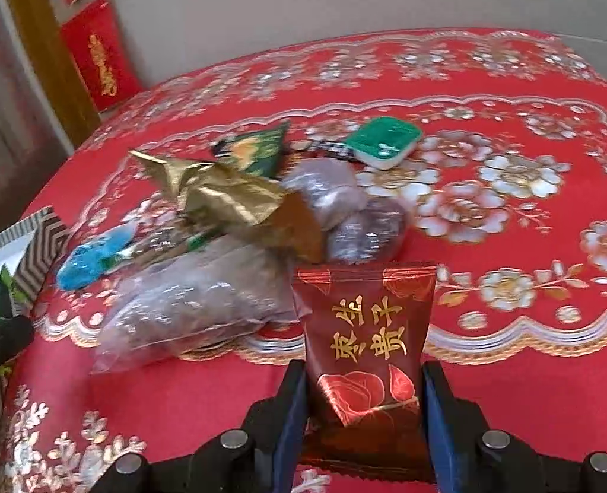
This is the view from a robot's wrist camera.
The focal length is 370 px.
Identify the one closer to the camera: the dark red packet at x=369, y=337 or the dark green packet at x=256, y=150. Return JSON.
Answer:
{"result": "dark red packet"}
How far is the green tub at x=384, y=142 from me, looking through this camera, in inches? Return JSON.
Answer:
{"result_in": 10}
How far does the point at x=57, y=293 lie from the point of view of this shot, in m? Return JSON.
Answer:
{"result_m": 0.28}
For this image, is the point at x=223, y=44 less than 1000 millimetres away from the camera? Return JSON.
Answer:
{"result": true}
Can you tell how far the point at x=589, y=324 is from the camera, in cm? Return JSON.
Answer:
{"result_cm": 14}
